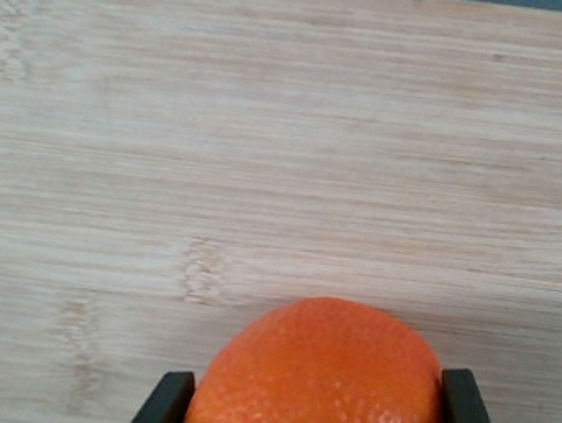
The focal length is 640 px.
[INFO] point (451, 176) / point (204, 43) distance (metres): 0.078
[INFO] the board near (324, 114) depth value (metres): 0.176
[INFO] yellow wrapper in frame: No
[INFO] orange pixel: (314, 417)
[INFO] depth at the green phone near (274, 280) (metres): No green phone in view
